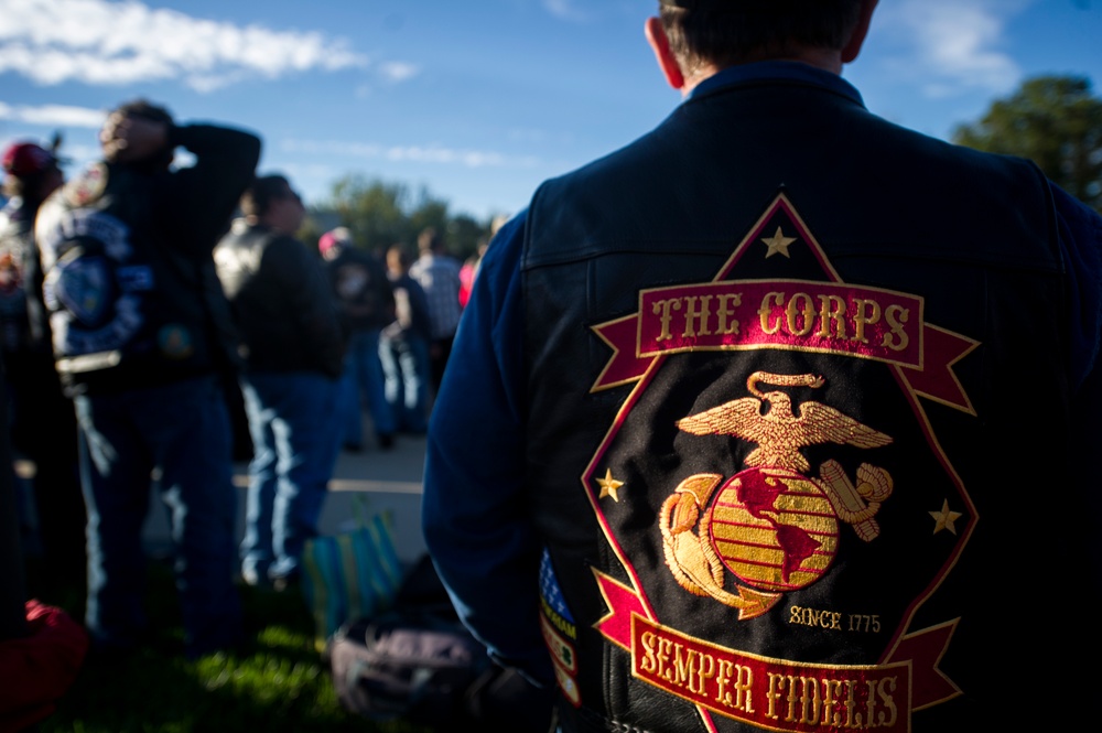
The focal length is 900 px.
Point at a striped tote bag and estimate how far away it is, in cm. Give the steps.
Position in the image: (350, 574)
Edge pixels: (314, 640), (389, 515)
Size in pixels = sqrt((389 - 314)^2 + (640 - 515)^2) = 146 px
Physical size ≈ 48.0 cm
Depth = focal length * physical size / size in pixels = 900 * 48.0 / 146 = 295.9 cm
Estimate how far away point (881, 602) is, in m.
1.350
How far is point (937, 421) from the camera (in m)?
1.334
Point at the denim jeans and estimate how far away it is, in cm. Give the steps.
Position in the image: (186, 494)
Edge pixels: (153, 388), (188, 653)
Size in pixels = sqrt((188 - 153)^2 + (653 - 388)^2) = 267 px
Physical size ≈ 81.6 cm
Depth = focal length * physical size / size in pixels = 900 * 81.6 / 267 = 275.1 cm
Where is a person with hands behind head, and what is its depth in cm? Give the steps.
Position in the image: (150, 364)
Edge pixels: (141, 99), (190, 655)
Size in pixels = sqrt((190 - 141)^2 + (655 - 99)^2) = 558 px
Physical size ≈ 166.7 cm
Depth = focal length * physical size / size in pixels = 900 * 166.7 / 558 = 268.9 cm
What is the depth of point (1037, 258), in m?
1.344
